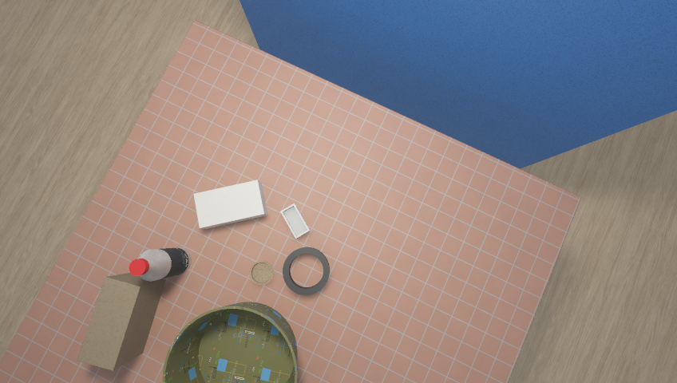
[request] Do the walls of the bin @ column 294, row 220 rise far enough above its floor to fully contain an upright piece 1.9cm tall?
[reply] No
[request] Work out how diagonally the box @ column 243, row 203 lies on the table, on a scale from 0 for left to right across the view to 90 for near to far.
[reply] Approximately 13 degrees
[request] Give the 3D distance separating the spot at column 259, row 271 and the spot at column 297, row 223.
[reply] Approximately 13.8cm
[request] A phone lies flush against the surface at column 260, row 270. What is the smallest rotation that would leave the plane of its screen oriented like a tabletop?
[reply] Approximately 0 degrees
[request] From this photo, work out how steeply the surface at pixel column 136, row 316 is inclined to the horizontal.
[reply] Approximately 90 degrees
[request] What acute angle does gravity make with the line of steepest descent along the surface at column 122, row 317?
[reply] Approximately 90 degrees
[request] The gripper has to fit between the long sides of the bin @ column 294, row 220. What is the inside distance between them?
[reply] Approximately 2.9cm
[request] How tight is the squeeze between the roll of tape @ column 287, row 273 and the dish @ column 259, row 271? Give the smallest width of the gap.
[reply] Approximately 2.2cm
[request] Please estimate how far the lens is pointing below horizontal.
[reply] Approximately 83 degrees
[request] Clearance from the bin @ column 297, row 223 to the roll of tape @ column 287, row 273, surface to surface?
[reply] Approximately 2.3cm
